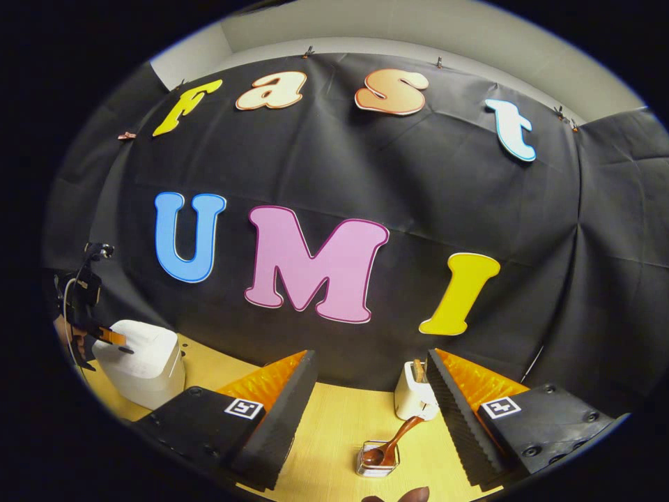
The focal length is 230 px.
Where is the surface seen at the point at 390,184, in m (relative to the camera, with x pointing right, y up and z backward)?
(0.135, 0.190, -0.525)

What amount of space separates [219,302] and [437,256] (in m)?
0.645

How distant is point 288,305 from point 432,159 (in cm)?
58.7

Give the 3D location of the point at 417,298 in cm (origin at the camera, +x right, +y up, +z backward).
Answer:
(22.2, -14.7, -56.2)

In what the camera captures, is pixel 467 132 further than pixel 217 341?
No

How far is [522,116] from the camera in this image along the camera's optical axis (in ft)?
1.551

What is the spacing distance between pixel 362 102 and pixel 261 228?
50.1 centimetres

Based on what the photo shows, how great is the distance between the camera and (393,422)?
0.459 m

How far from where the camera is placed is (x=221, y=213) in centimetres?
55.0

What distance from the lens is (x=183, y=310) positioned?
63.4 centimetres

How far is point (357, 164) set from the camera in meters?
0.527

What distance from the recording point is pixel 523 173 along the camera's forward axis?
0.478 metres

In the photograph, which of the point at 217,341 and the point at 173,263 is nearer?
the point at 173,263

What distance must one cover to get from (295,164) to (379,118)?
0.276 metres

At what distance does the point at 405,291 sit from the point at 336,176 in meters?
0.379

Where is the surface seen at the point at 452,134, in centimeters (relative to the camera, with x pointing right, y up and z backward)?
(32.2, 38.9, -49.8)

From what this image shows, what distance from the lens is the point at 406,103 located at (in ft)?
1.684

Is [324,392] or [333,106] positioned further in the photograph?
[324,392]

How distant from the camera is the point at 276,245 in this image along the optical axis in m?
0.548

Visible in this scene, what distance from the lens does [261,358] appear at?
0.666 meters

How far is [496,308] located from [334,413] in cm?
62.0
